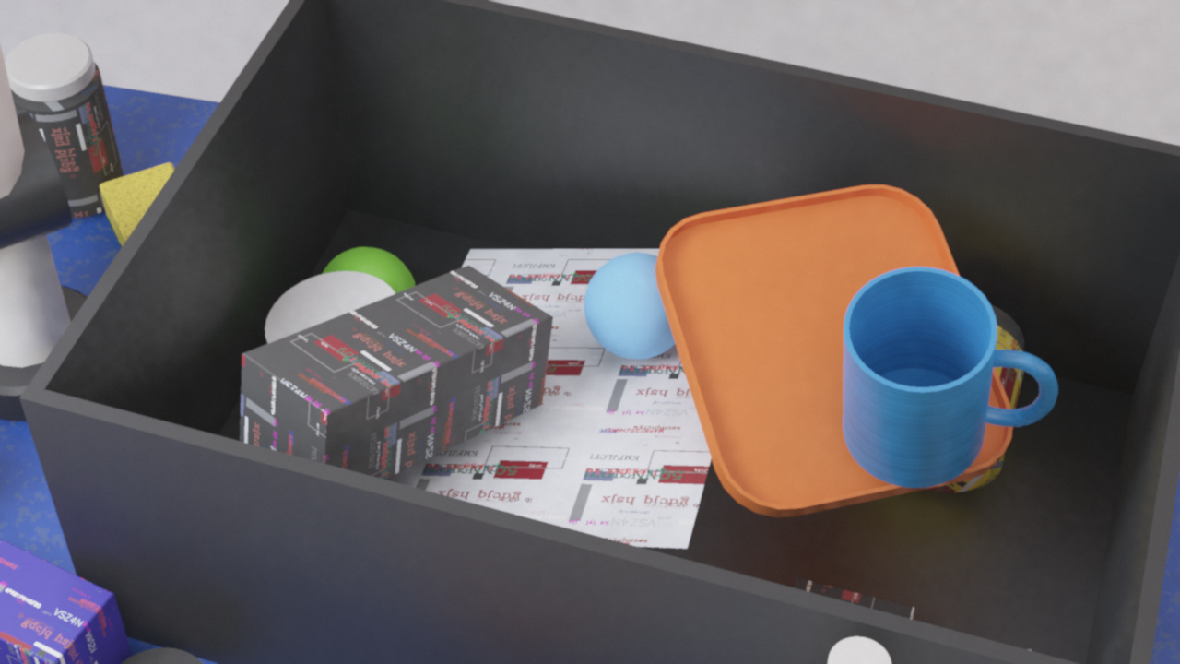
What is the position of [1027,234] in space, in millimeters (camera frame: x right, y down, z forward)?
(284, -63, 1273)

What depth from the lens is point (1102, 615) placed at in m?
1.17

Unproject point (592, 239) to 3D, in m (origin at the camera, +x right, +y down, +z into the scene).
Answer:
(0.002, -0.066, 1.404)

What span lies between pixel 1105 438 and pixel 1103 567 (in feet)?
0.38

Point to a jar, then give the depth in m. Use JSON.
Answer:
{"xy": [67, 113], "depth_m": 1.379}

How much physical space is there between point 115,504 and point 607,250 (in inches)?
15.73

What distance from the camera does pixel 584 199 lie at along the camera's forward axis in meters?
1.38

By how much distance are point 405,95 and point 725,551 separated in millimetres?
386

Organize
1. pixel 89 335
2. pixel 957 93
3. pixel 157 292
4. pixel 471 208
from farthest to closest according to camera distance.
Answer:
pixel 957 93, pixel 471 208, pixel 157 292, pixel 89 335

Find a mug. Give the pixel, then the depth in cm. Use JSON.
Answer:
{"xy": [926, 349], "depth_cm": 115.6}

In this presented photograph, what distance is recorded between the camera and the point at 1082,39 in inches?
107.36

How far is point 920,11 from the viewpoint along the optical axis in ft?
9.07

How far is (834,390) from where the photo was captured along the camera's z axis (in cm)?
117.3

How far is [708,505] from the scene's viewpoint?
4.200ft

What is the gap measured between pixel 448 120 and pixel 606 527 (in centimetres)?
37.6

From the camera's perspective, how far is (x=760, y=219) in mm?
1224

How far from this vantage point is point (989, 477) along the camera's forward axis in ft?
4.12

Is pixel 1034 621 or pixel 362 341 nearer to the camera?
pixel 362 341

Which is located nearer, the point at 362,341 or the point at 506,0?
the point at 362,341
